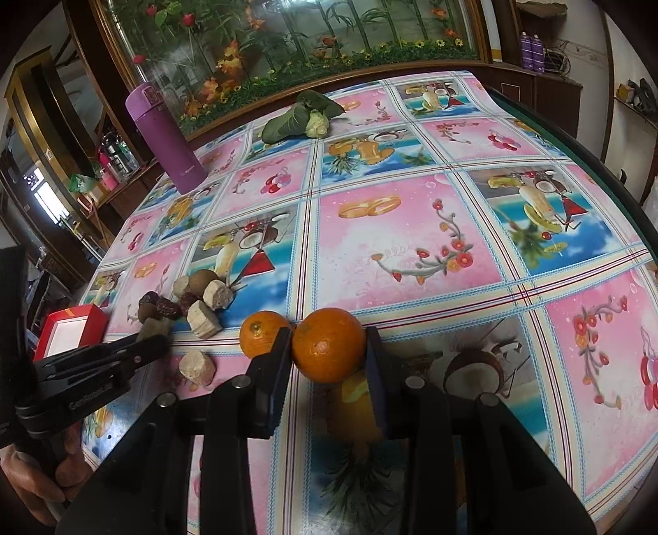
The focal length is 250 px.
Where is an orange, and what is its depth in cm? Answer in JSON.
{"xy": [330, 340], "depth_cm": 10.0}
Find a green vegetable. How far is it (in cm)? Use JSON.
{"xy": [293, 121], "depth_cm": 34.4}
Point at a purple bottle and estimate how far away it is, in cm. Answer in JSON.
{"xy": [144, 105], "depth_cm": 25.5}
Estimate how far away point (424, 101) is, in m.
0.340
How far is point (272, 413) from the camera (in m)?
0.069
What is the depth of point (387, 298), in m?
0.150
